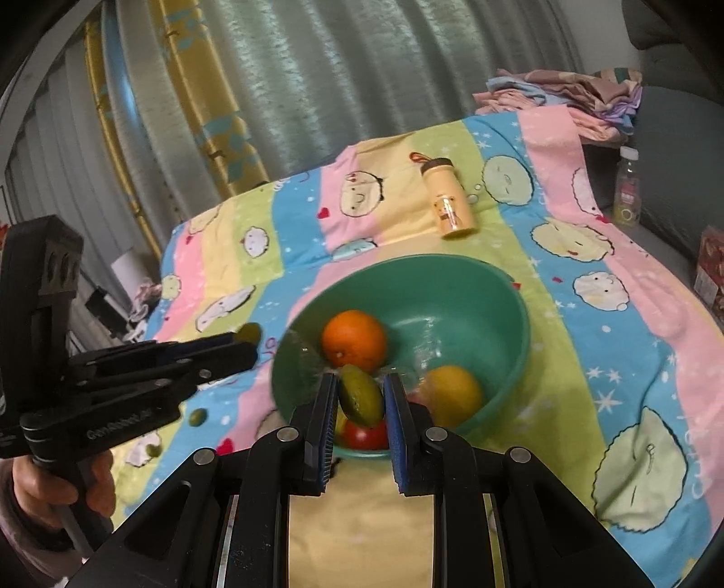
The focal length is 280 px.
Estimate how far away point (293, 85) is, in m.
0.747
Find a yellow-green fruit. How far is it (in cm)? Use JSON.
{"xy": [360, 395], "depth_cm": 11.2}
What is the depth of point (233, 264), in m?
0.657
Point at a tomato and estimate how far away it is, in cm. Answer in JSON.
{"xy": [358, 438], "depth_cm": 15.3}
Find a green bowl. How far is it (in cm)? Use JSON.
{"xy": [443, 309], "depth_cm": 28.5}
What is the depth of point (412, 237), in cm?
52.7
